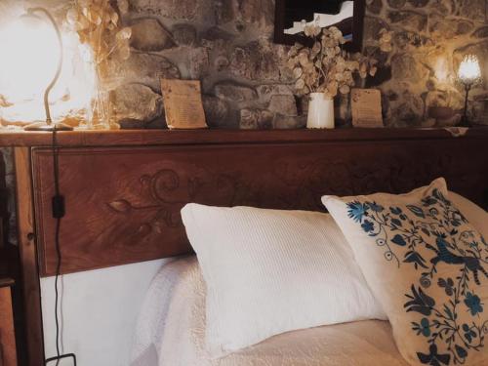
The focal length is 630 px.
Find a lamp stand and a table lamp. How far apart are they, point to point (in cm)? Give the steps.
Lamp stand: at (53, 82), depth ≈ 191.0 cm
Table lamp: at (43, 53), depth ≈ 196.9 cm
Offset across the image ≈ 11.2 cm
Depth offset = 196.9 - 191.0 = 5.9 cm
Distance = √(offset across the image² + depth offset²) = √(11.2² + 5.9²) = 12.7 cm
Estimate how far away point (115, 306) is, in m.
2.104
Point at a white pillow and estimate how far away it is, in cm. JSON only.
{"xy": [273, 274], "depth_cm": 178.4}
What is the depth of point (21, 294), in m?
1.900
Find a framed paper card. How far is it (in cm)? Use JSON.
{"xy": [183, 103], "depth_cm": 224.2}
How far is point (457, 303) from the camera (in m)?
1.796
